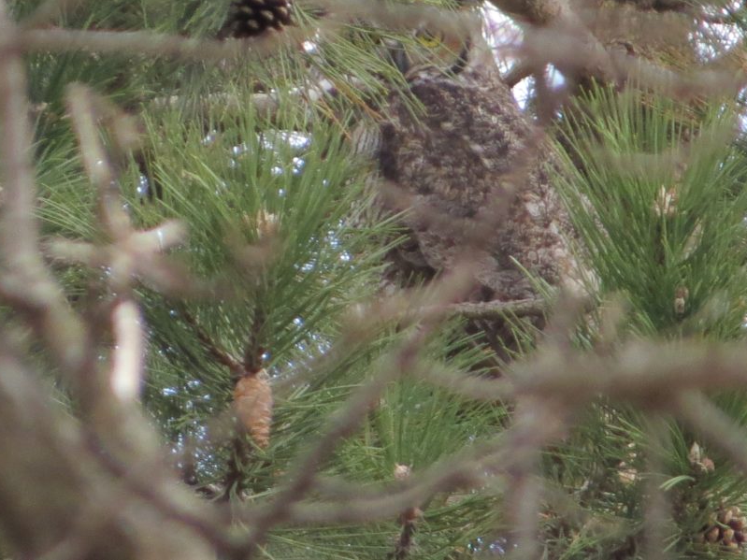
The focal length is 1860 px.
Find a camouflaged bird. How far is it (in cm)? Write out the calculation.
Position in the image: (470, 175)
Opposite edges: (419, 37), (514, 297)
Span in pixels = √((514 - 419)² + (297 - 37)²) = 277 px
Actual span ≈ 43.1 cm
Depth = focal length · actual span / span in pixels = 1860 · 43.1 / 277 = 289.4 cm
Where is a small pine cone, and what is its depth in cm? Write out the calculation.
Position in the image: (254, 406)
Opposite edges: (251, 373), (262, 448)
Span in pixels = √((262 - 251)² + (448 - 373)²) = 76 px
Actual span ≈ 7.2 cm
Depth = focal length · actual span / span in pixels = 1860 · 7.2 / 76 = 176.2 cm
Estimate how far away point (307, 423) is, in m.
1.878
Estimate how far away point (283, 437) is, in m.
1.854
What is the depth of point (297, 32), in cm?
211.1
